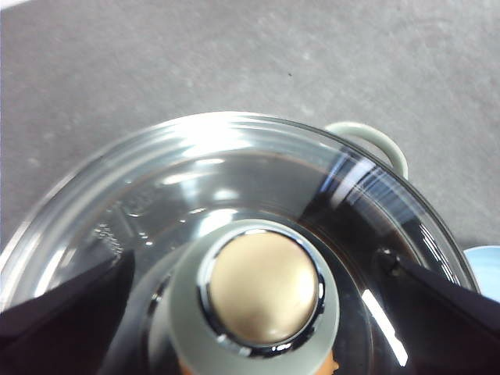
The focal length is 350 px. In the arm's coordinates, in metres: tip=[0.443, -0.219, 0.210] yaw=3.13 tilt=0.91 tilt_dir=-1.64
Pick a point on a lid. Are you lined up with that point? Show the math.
Lid: pixel (188, 180)
Going straight down, the gripper lands at: (255, 259)
Gap right in the picture ≈ -0.038 m
Gap up in the picture ≈ 0.077 m
Picture right, in the arm's axes = (cos(yaw), sin(yaw)) = (cos(3.13), sin(3.13)) = (-1.000, 0.012)
Picture up, in the arm's axes = (-sin(yaw), cos(yaw)) = (-0.012, -1.000)
Move = gap right * picture right + gap up * picture up = -0.038 * (-1.000, 0.012) + 0.077 * (-0.012, -1.000) = (0.037, -0.077) m
Goal = tip + move = (0.443, -0.219) + (0.037, -0.077) = (0.480, -0.296) m
Distance to move = sqrt(0.037^2 + (-0.077)^2) = 0.085 m
Lined up (within 0.02 m)? 0.085 >= 0.02, so no
